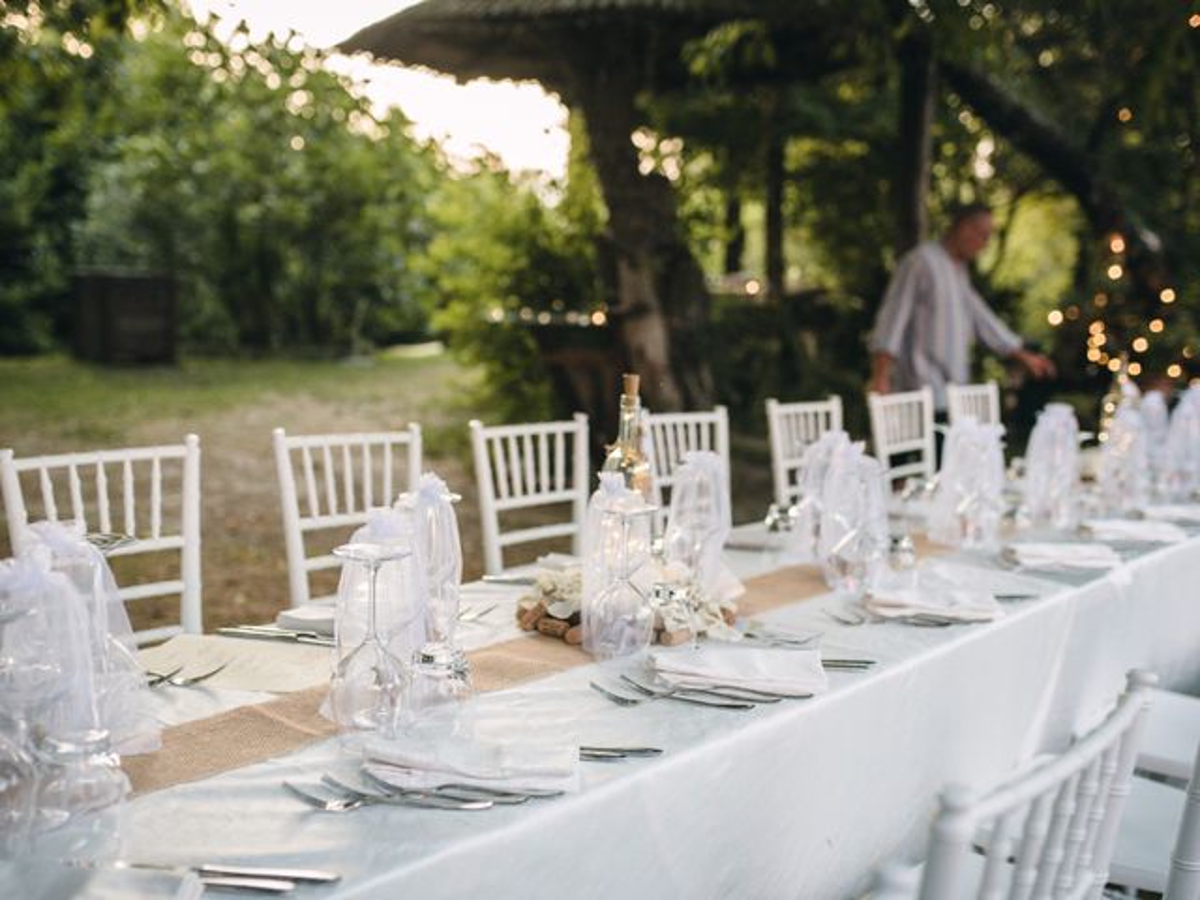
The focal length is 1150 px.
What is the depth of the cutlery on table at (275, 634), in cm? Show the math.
Endpoints: (218, 628), (333, 639)
Real span ≈ 19.5 cm
Span in the image = √((333 - 218)² + (639 - 628)²) = 116 px
Distance from the camera = focal length × real span / span in the image = 1150 × 19.5 / 116 = 193.3 cm
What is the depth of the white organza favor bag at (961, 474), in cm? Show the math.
Endpoints: (986, 423), (957, 547)
Real span ≈ 30.3 cm
Span in the image = √((986 - 957)² + (547 - 423)²) = 127 px
Distance from the camera = focal length × real span / span in the image = 1150 × 30.3 / 127 = 274.4 cm
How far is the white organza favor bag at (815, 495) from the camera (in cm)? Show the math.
Endpoints: (832, 430), (794, 560)
Real span ≈ 29.2 cm
Span in the image = √((832 - 794)² + (560 - 430)²) = 135 px
Distance from the camera = focal length × real span / span in the image = 1150 × 29.2 / 135 = 248.7 cm
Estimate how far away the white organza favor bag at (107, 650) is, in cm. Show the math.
Endpoints: (42, 521), (154, 749)
Real span ≈ 30.8 cm
Span in the image = √((154 - 42)² + (749 - 521)²) = 254 px
Distance from the camera = focal length × real span / span in the image = 1150 × 30.8 / 254 = 139.4 cm
